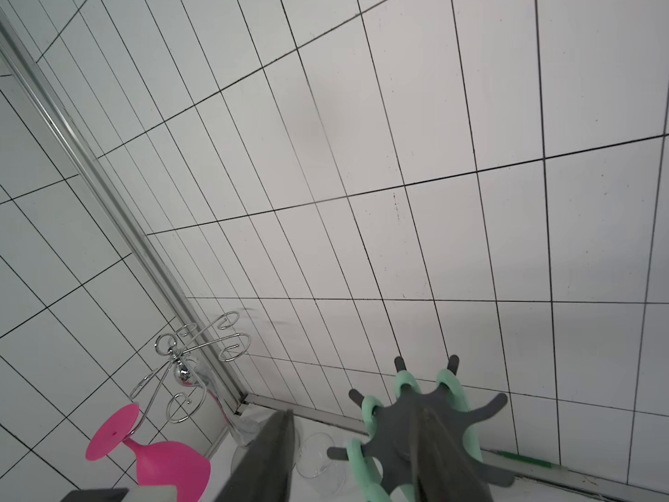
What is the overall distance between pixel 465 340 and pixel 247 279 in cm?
40.1

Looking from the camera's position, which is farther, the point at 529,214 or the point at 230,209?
the point at 230,209

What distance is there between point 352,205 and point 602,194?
257 mm

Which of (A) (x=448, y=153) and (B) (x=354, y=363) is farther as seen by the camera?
(B) (x=354, y=363)

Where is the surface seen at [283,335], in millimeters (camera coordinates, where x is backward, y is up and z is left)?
(-651, -164, 105)

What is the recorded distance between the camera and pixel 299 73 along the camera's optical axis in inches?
13.48

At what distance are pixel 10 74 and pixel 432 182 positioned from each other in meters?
0.733

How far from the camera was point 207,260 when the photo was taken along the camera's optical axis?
636 millimetres

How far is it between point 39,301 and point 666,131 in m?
0.863

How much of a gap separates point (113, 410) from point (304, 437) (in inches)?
15.36

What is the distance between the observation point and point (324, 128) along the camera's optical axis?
1.189 feet

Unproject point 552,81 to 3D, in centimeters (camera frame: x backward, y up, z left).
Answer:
(-24.5, 13.0, -18.1)

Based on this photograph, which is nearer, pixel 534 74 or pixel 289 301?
pixel 534 74

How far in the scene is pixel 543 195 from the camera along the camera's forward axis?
0.289 meters

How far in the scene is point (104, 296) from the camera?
0.647 metres

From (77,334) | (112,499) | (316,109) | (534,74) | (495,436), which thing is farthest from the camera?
(77,334)

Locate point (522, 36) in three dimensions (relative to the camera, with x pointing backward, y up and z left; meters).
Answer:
(-0.240, 0.161, -0.152)

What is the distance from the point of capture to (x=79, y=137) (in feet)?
2.002

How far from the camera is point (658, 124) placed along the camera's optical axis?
227mm

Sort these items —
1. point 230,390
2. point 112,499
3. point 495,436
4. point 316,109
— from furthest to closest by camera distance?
point 230,390, point 495,436, point 316,109, point 112,499

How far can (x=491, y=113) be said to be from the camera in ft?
0.906

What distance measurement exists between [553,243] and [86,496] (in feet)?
1.290

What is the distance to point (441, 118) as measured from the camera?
0.298 m
